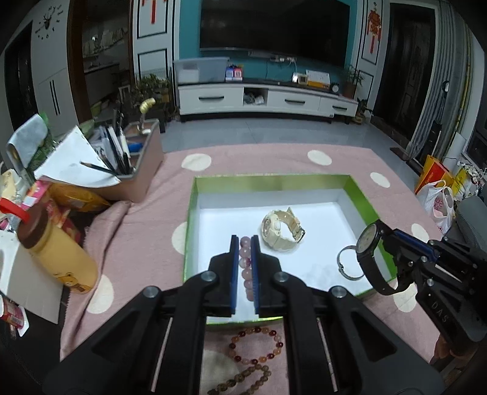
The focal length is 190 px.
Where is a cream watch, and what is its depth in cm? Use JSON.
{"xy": [271, 222], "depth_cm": 26.0}
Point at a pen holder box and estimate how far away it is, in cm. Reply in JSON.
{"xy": [132, 188], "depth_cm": 29.9}
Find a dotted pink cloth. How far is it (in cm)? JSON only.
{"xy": [131, 239], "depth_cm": 26.4}
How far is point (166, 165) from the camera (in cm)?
41.9
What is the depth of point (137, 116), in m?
1.35
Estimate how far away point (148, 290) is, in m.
0.06
